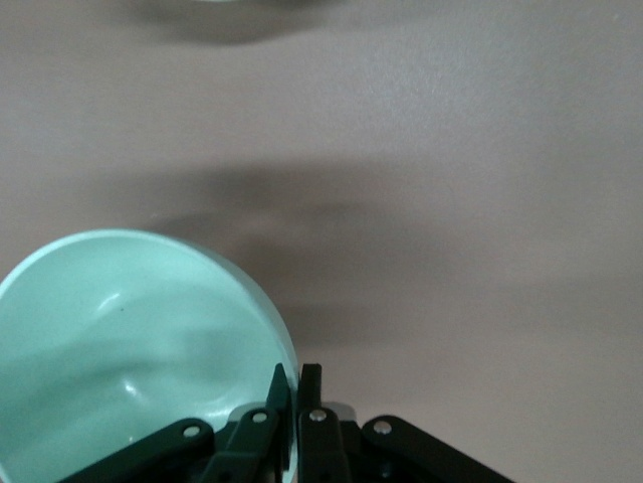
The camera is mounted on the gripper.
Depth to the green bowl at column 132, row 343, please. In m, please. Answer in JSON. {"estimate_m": 0.197}
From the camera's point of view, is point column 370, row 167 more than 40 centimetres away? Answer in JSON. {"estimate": false}
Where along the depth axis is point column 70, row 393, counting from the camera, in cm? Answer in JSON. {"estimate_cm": 18.2}
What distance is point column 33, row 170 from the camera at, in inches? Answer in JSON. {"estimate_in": 8.8}
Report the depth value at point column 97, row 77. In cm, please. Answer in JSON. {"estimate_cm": 20.9}
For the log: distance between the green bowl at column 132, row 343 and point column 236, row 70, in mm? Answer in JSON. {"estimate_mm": 151}
